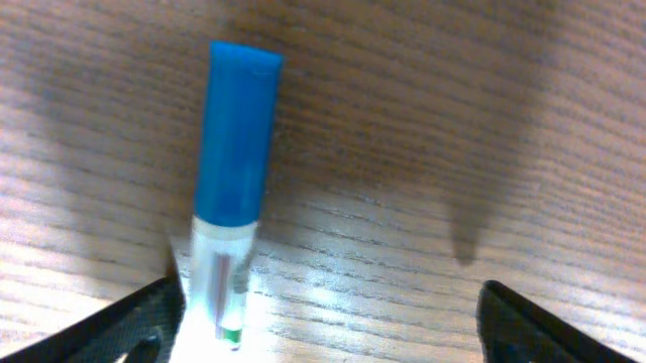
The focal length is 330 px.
[request] Compute the depth of point [187, 223] in camera coordinates. Measure in centimeters.
[reply] 8.8 cm
[request] How long would a straight line from point [45, 92] to point [217, 174] be? Measure in centimeters.
[reply] 4.4 cm
[request] how far away is point [380, 250] from the camera in this shot
Measure in centimeters.
[reply] 10.0 cm
[request] How much extra depth does point [584, 304] have over point [45, 92]? Measure in centimeters.
[reply] 4.8 cm
[request] please estimate depth for point [349, 30]
Measure in centimeters.
[reply] 7.6 cm
[request] Need depth of point [217, 174] from the camera. Measure in centimeters.
[reply] 7.0 cm
[request] Please tell me the depth of point [18, 257] as seen from the camera. Measure in centimeters.
[reply] 8.6 cm
